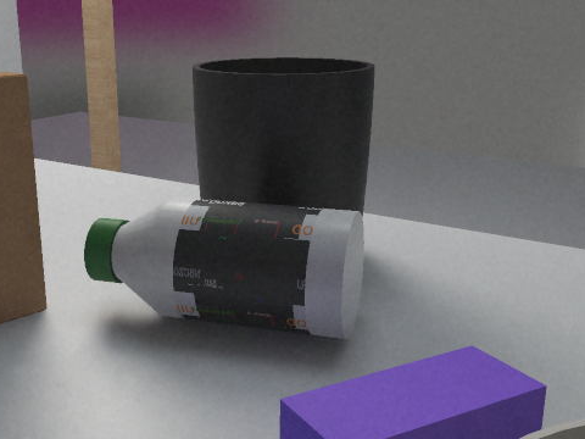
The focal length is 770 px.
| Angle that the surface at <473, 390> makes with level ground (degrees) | 0 |
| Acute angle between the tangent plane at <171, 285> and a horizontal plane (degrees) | 84 |
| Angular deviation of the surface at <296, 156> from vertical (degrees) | 2 |
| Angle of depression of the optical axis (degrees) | 17 |
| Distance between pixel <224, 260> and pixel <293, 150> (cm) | 8.5 |
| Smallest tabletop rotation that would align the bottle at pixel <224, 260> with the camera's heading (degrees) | 76 |
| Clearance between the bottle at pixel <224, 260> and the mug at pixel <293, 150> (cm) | 2.5 |
